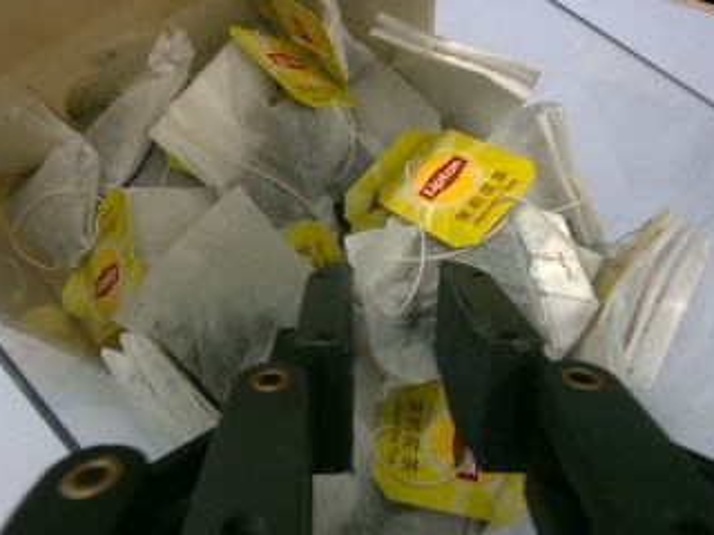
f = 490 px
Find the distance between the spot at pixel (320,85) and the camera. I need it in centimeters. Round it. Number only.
13

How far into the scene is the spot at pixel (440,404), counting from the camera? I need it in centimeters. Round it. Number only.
9

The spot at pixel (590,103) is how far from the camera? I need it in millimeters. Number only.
304

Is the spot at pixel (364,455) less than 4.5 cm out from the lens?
no

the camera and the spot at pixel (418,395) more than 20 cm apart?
no

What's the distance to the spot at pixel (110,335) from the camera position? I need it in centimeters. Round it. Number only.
11

